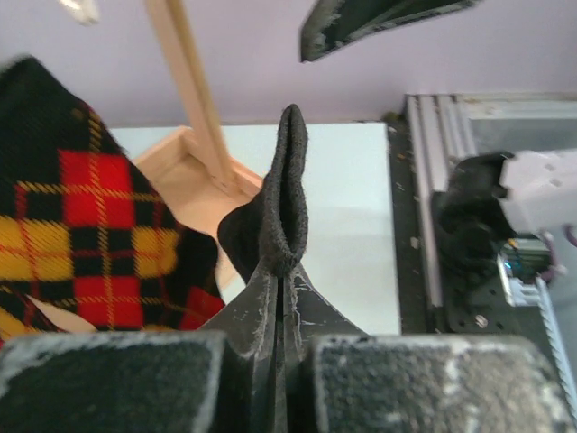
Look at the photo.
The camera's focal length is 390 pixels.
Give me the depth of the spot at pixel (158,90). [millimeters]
698 millimeters
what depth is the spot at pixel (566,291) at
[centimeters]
44.8 centimeters
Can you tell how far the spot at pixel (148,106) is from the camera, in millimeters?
730 millimeters
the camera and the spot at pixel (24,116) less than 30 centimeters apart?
yes
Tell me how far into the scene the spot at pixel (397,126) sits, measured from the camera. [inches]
25.5 inches
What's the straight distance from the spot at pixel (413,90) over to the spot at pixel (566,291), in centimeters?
38.2 centimeters
